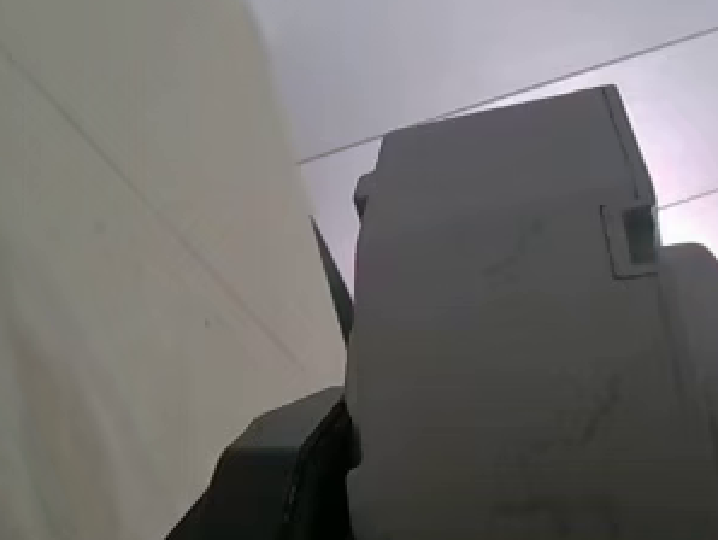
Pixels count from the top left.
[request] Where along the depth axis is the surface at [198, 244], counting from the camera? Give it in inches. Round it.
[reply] About 17 in
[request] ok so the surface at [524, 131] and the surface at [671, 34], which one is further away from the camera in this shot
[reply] The surface at [671, 34]
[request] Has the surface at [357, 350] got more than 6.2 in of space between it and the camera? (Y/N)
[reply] N
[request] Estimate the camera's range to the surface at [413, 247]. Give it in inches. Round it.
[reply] About 4 in
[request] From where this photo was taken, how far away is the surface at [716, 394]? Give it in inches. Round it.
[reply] About 3 in
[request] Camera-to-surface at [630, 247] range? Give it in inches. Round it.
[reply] About 4 in
